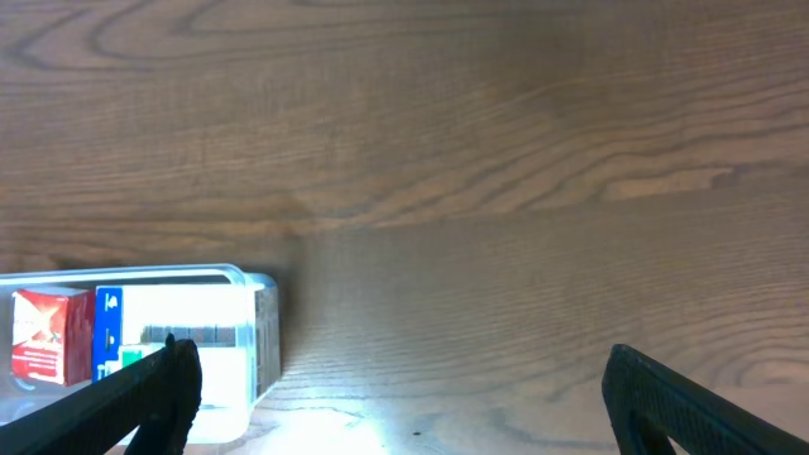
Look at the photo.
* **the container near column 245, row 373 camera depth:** 333 millimeters.
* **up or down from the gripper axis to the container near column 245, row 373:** Down.
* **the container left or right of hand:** Left.
